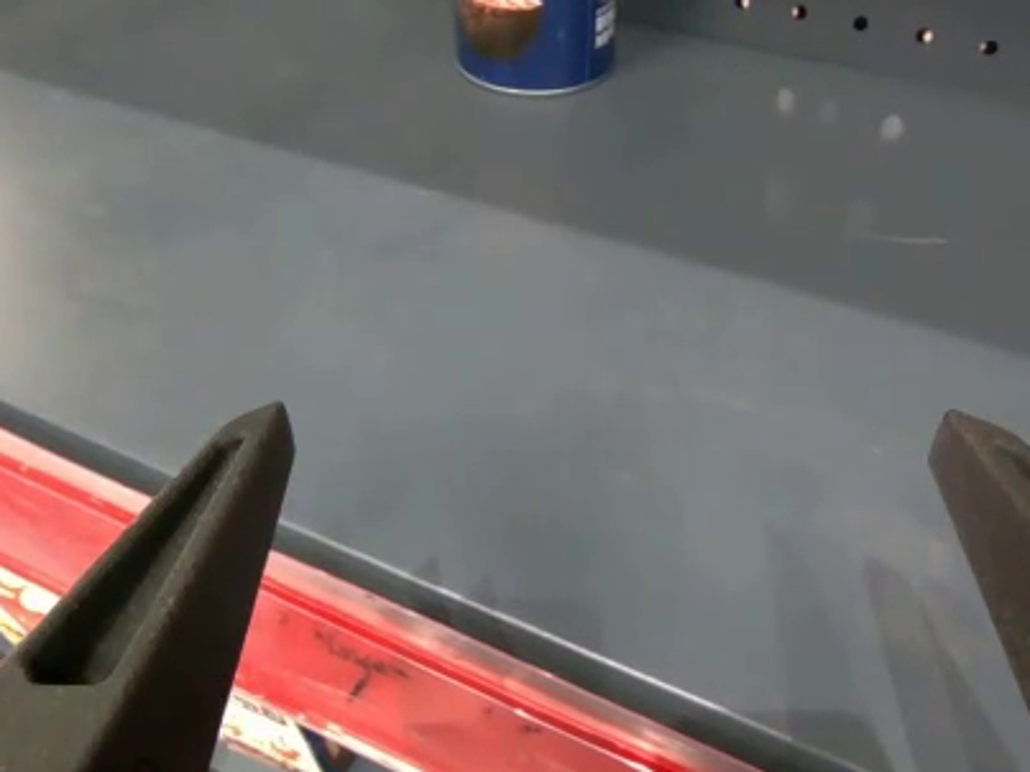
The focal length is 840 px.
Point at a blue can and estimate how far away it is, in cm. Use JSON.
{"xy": [530, 42], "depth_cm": 39.6}
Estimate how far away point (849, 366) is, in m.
0.277
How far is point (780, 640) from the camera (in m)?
0.211
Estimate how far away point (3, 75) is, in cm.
41.2
